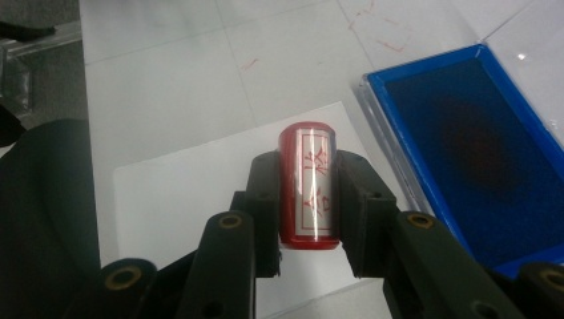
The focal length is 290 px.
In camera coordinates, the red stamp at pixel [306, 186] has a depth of 8.8 cm.
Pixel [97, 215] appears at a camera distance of 17.0 cm.
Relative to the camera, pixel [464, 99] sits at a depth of 17.6 cm.
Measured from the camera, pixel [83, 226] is 25.4 cm away.
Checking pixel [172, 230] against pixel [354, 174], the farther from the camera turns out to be pixel [172, 230].
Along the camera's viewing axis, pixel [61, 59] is 108.3 cm out.
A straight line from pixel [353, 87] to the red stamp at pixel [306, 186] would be 13.2 cm long.
